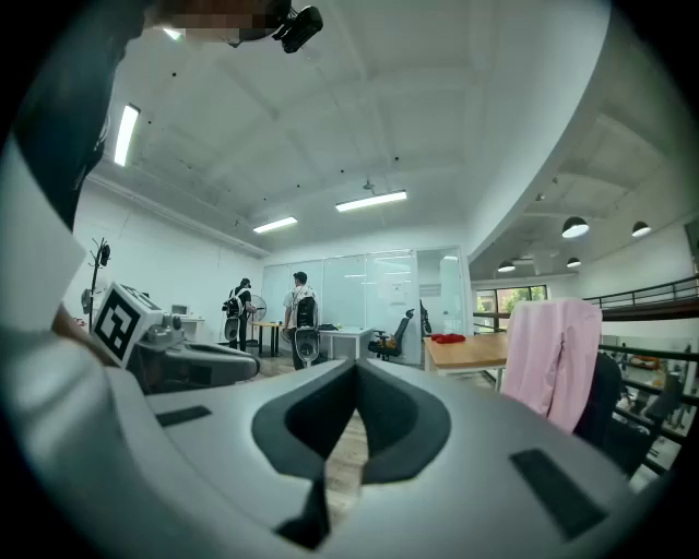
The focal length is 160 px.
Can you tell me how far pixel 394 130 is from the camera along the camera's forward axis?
2155mm

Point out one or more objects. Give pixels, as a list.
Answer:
- pink garment (553, 357)

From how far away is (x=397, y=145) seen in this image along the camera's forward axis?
2.44 metres

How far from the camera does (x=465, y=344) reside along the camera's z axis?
53.22 inches

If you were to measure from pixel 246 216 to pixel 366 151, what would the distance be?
3.89 metres

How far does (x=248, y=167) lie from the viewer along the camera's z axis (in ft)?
9.20

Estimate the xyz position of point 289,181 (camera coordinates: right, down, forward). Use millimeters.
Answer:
(-1508, -2234, 3330)

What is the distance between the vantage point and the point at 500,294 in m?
5.45

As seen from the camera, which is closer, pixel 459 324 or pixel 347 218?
pixel 459 324

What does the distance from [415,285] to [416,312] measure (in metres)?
0.58

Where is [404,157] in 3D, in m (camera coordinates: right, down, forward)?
(0.950, -2.325, 2.677)

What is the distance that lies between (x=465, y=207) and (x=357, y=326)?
3511mm

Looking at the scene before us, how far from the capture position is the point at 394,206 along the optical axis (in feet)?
12.72

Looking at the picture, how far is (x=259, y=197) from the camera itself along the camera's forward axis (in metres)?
3.74

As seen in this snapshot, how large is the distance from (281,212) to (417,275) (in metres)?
3.99

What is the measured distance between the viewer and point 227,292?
159.70 inches

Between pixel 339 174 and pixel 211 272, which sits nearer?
pixel 339 174
